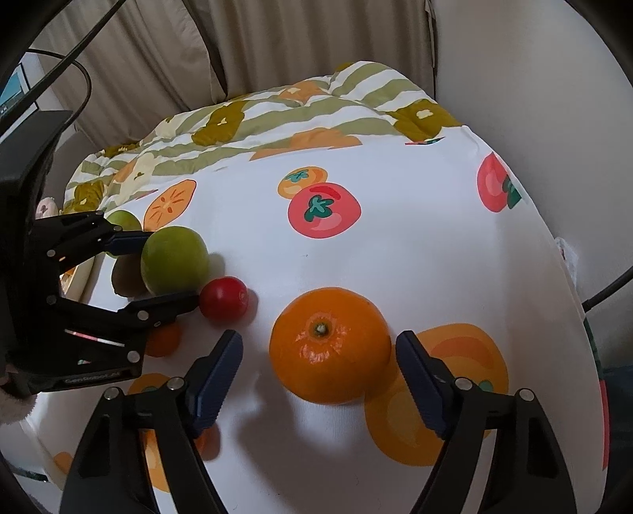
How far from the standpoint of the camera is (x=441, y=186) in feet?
0.62

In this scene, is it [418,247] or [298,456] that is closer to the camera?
[298,456]

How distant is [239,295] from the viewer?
0.15 meters

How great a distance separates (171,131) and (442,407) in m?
1.35

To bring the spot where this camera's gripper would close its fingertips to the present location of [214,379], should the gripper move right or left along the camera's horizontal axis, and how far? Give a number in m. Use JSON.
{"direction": "left", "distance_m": 0.039}

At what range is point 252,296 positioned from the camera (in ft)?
0.55

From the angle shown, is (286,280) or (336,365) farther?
(286,280)

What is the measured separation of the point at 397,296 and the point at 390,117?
0.64 metres

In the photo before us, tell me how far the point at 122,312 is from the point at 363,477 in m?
0.16

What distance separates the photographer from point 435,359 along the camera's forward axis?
85 mm

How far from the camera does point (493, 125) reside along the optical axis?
1.852ft

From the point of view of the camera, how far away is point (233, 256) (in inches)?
7.47

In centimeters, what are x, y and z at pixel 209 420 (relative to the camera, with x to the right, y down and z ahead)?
(-3.7, 5.2, 6.7)

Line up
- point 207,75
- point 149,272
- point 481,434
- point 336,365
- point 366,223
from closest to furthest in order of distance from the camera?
point 481,434, point 336,365, point 149,272, point 366,223, point 207,75

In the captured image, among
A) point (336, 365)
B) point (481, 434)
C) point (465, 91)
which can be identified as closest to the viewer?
point (481, 434)

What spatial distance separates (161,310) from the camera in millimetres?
128

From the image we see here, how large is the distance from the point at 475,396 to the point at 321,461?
93 millimetres

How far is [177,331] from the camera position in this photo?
146 millimetres

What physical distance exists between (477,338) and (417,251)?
0.243 feet

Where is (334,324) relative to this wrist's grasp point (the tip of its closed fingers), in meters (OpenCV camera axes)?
(0.007, -0.014, -0.028)

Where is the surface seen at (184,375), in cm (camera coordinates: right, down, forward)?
(-9.4, 7.4, 14.3)

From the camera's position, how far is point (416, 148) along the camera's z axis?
224 mm

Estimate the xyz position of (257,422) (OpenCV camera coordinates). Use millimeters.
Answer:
(-35, 91, 122)

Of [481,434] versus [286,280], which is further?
[286,280]

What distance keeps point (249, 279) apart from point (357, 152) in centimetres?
17.2

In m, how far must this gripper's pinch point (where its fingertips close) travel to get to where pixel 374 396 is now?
0.05

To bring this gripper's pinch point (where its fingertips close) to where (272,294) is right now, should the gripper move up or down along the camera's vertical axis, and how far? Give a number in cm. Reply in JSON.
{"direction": "up", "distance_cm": 2.0}
